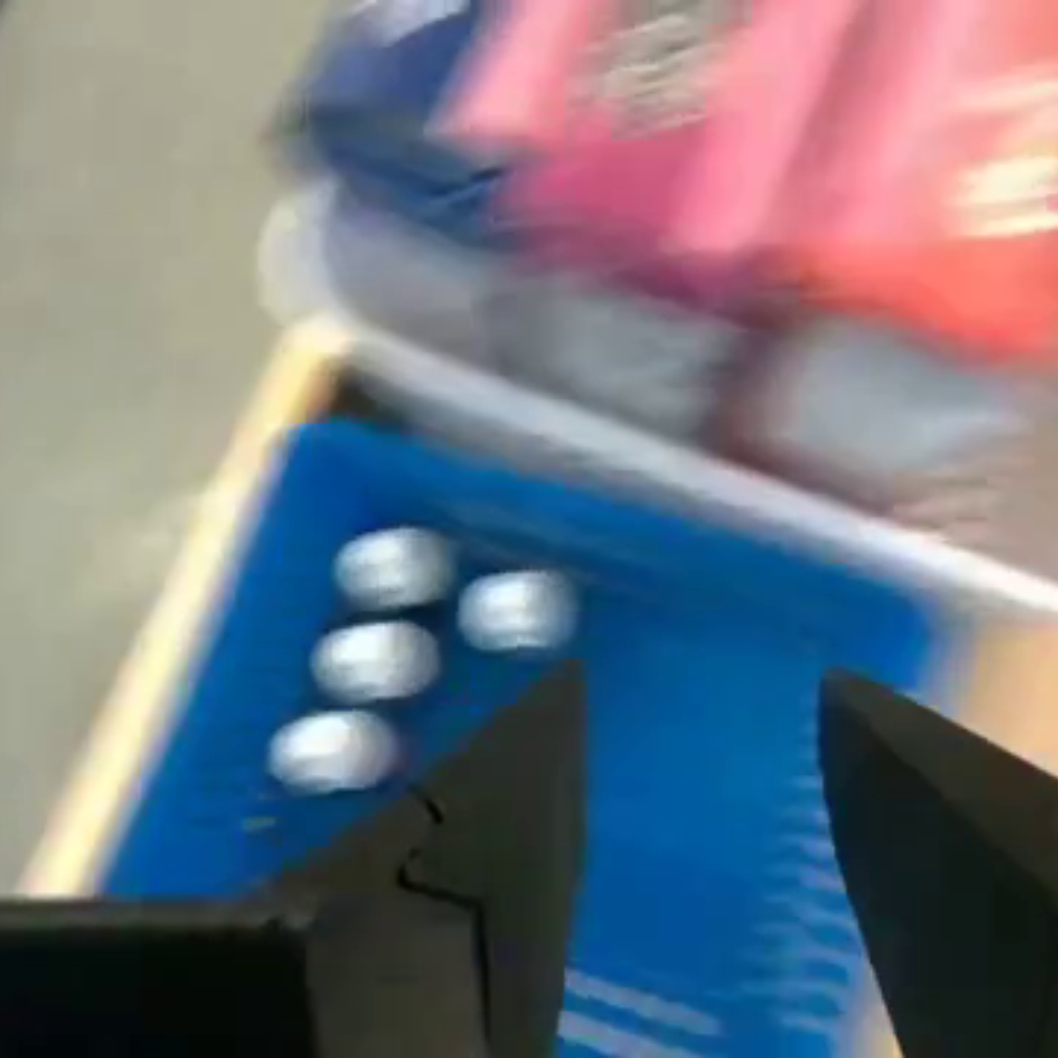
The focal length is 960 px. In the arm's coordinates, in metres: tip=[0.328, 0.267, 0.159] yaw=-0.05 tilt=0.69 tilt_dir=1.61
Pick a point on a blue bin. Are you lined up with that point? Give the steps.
Blue bin: pixel (697, 768)
Going straight down, the gripper lands at: (706, 795)
Error right in the picture ≈ -0.001 m
Error up in the picture ≈ 0.007 m
Picture right, in the arm's axes = (cos(yaw), sin(yaw)) = (cos(-0.05), sin(-0.05)) = (0.999, -0.050)
Picture up, in the arm's axes = (-sin(yaw), cos(yaw)) = (0.050, 0.999)
Move = error right * picture right + error up * picture up = -0.001 * (0.999, -0.050) + 0.007 * (0.050, 0.999) = (-0.001, 0.007) m
New position = tip + move = (0.328, 0.267) + (-0.001, 0.007) = (0.327, 0.274) m
Length of the move = sqrt((-0.001)^2 + 0.007^2) = 0.007 m
Lined up (within 0.02 m)? 0.007 < 0.02, so yes
